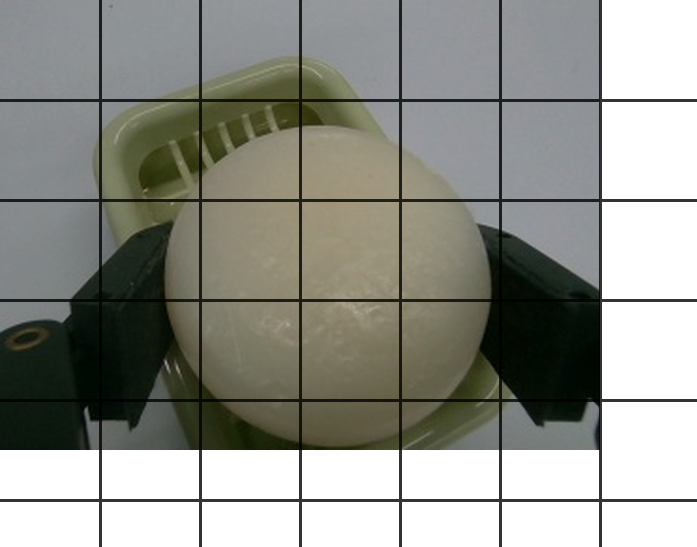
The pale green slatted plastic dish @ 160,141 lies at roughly 131 mm from the camera.
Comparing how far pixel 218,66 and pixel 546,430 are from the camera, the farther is pixel 218,66.
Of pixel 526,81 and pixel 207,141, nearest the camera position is pixel 207,141.
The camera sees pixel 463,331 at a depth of 73 mm.
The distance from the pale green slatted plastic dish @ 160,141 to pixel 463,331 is 105 mm.
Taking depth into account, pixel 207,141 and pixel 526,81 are 142 mm apart.
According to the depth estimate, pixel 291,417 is 65 mm from the camera.
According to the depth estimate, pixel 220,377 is 68 mm from the camera.
